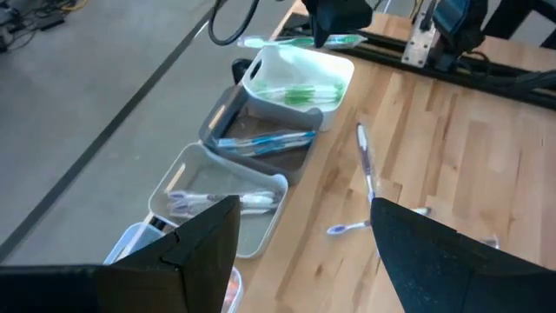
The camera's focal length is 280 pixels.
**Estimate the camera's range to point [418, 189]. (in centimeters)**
50.3

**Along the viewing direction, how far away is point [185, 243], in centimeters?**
6.9

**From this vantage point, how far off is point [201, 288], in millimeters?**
70

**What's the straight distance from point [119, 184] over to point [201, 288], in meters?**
1.657

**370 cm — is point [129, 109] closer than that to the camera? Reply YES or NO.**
YES

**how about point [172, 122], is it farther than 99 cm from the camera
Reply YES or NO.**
YES

